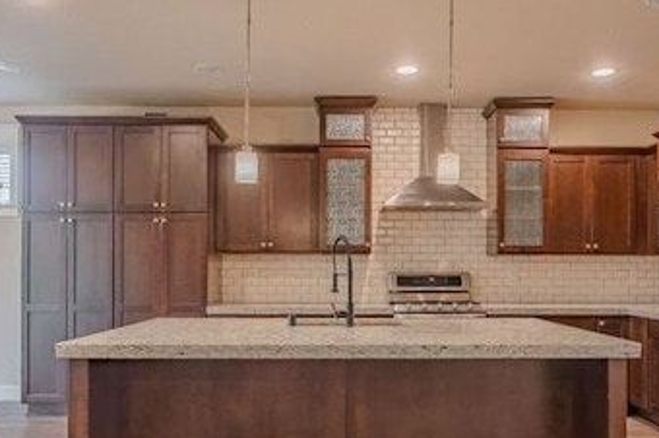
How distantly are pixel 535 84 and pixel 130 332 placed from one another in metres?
3.77

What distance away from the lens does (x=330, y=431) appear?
3071mm

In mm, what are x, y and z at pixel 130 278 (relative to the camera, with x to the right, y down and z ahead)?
(-1609, 490, 5560)

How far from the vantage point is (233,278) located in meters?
6.11

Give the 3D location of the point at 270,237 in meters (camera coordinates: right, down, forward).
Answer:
(-0.51, 0.17, 5.88)

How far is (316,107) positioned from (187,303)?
206cm

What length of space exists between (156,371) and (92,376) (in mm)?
367

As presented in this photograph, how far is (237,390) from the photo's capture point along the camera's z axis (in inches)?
123

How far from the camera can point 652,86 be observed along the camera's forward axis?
5325 millimetres

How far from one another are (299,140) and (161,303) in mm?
1897

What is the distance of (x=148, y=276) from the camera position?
5.55m

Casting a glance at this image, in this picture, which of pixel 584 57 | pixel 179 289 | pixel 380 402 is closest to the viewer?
pixel 380 402

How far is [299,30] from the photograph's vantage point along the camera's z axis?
422cm

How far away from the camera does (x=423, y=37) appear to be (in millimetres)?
4298

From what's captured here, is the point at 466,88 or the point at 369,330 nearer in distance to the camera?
the point at 369,330

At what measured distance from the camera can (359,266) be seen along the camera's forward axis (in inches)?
237

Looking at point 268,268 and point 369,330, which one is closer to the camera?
point 369,330

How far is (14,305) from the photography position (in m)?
6.25

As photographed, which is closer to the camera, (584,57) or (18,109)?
(584,57)

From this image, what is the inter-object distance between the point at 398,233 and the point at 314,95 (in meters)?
1.42

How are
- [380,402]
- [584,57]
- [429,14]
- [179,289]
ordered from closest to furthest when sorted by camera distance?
[380,402], [429,14], [584,57], [179,289]

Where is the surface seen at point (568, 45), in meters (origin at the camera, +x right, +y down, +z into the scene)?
(1.59, -1.14, 4.40)

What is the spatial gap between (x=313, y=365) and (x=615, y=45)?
2.98 meters
